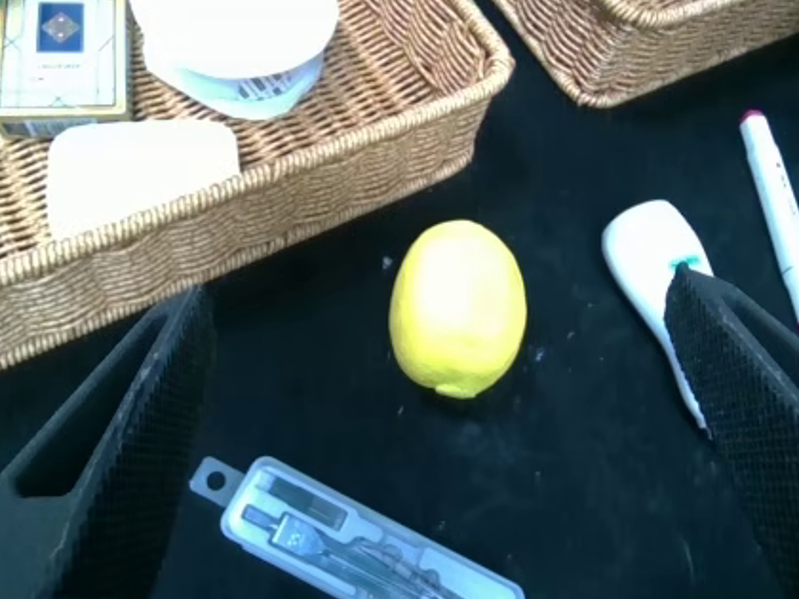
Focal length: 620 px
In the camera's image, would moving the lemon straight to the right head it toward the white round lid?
no
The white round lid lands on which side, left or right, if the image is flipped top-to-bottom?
left
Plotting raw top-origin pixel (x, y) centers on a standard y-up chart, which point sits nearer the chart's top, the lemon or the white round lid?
the lemon
